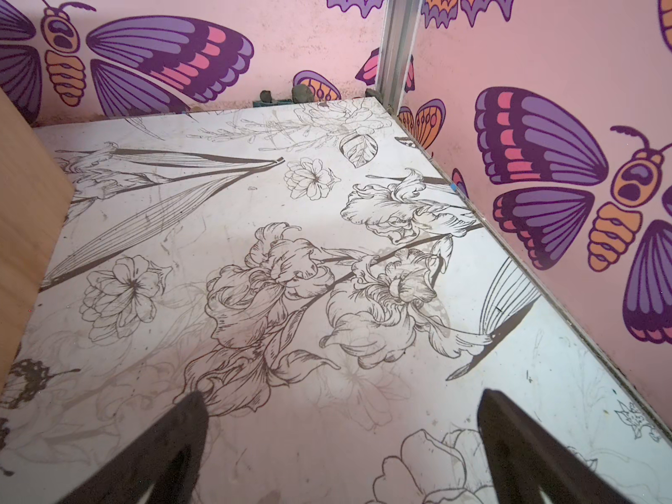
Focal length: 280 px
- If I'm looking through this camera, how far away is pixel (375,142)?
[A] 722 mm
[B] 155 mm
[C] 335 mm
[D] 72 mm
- [C]
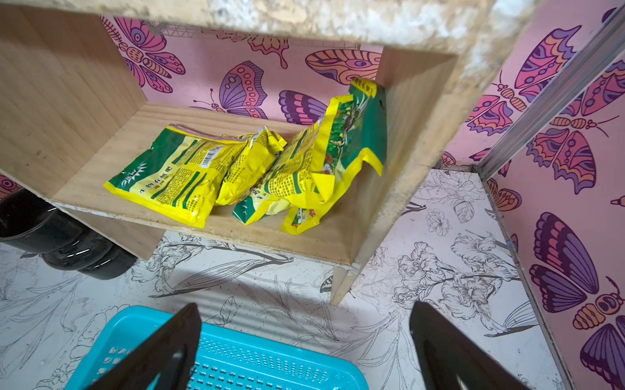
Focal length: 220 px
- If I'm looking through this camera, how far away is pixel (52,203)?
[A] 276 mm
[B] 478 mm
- [A]
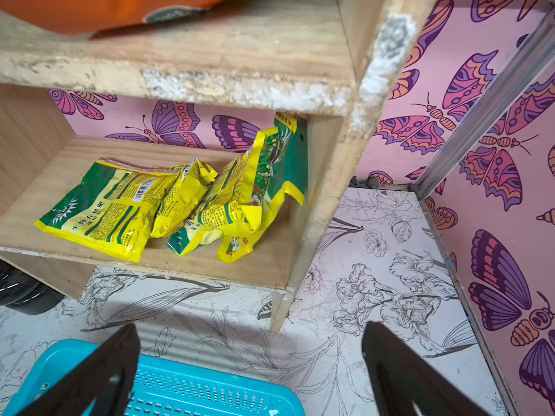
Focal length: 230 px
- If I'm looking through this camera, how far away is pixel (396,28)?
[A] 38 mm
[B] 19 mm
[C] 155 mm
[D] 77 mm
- [D]
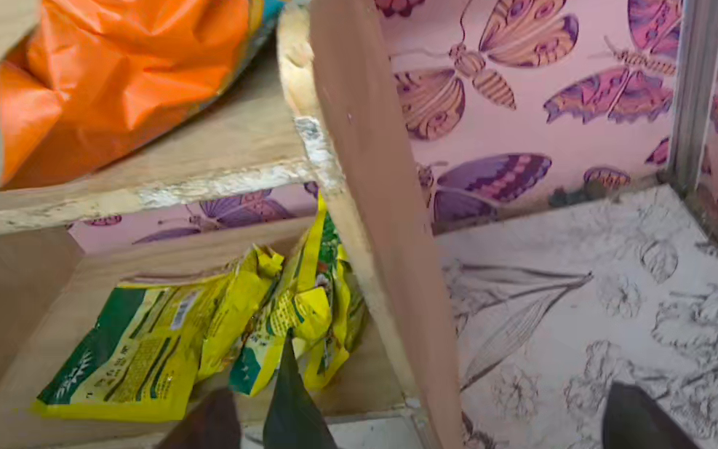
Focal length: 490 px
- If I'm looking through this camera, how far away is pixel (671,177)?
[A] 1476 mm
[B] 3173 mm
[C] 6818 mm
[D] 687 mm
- [D]
